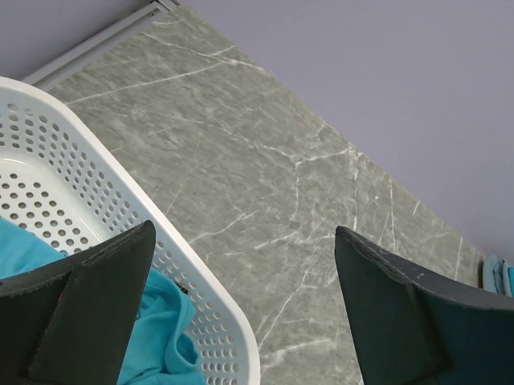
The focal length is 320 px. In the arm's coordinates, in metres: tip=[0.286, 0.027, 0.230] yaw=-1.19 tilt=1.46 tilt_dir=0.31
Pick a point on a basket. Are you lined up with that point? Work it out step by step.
Basket: at (96, 184)
Going straight down, the gripper lands at: (133, 310)
Gap right in the picture ≈ -0.067 m
Gap up in the picture ≈ 0.094 m
Picture right, in the arm's axes = (cos(yaw), sin(yaw)) = (cos(-1.19), sin(-1.19)) = (0.372, -0.928)
Picture up, in the arm's axes = (-sin(yaw), cos(yaw)) = (0.928, 0.372)
Move = gap right · picture right + gap up · picture up = -0.067 · (0.372, -0.928) + 0.094 · (0.928, 0.372) = (0.062, 0.097) m
Target = tip + move = (0.286, 0.027) + (0.062, 0.097) = (0.348, 0.124) m
Length of the move = √(0.062² + 0.097²) = 0.115 m
Lined up (within 0.02 m)? 0.115 ≥ 0.02, so no
